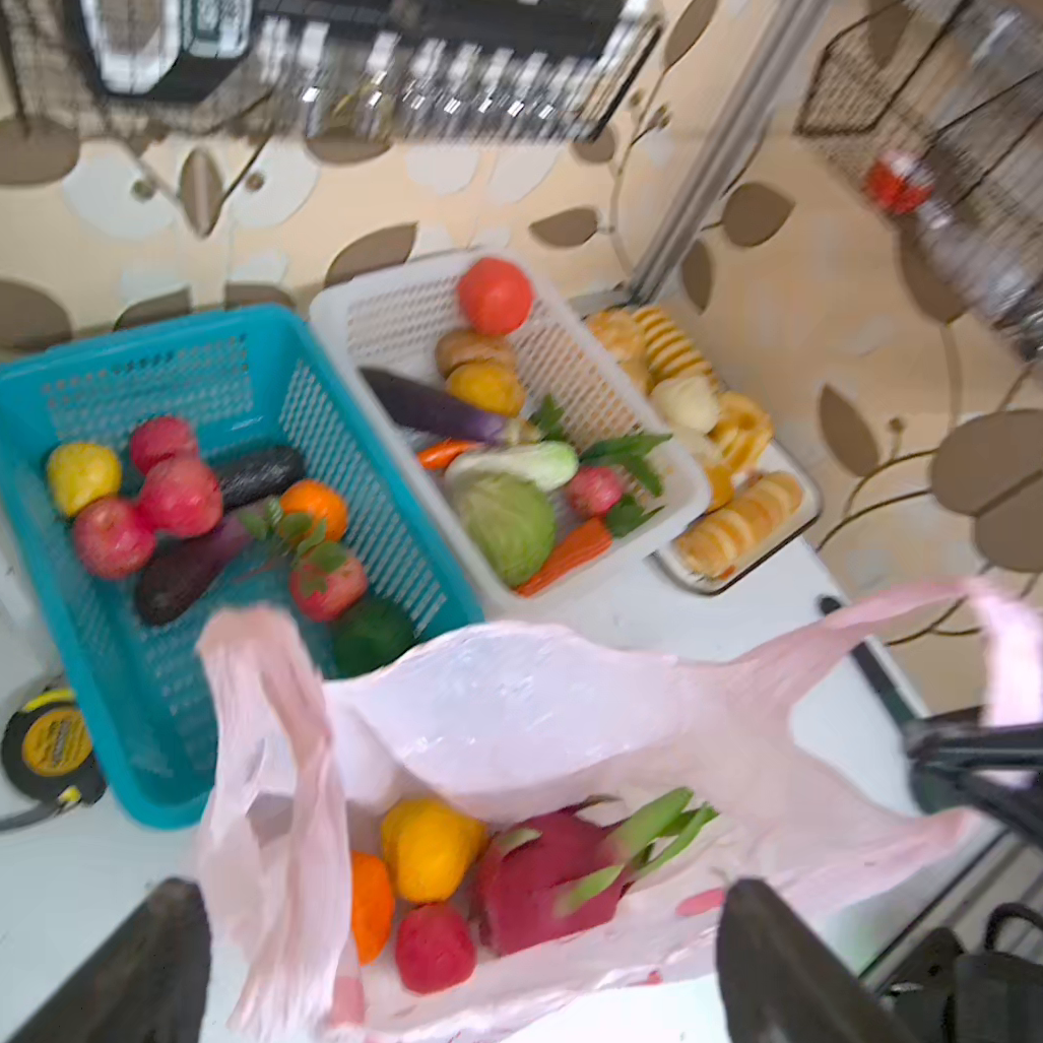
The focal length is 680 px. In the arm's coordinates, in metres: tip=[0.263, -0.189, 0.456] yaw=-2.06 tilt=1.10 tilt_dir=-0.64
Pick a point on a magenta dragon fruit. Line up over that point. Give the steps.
Magenta dragon fruit: at (537, 879)
Where the gripper would land: (266, 1020)
Offset right in the image ≈ 0.160 m
Offset up in the image ≈ 0.070 m
Image right, in the arm's axes = (cos(yaw), sin(yaw)) = (cos(-2.06), sin(-2.06)) = (-0.470, -0.883)
Image up, in the arm's axes = (-sin(yaw), cos(yaw)) = (0.883, -0.470)
Move = offset right × image right + offset up × image up = 0.160 × (-0.470, -0.883) + 0.070 × (0.883, -0.470) = (-0.013, -0.174) m
Target = tip + move = (0.263, -0.189) + (-0.013, -0.174) = (0.250, -0.363) m
Distance to move = √((-0.013)² + (-0.174)²) = 0.174 m
Lined up already (within 0.02 m)? 0.174 ≥ 0.02, so no
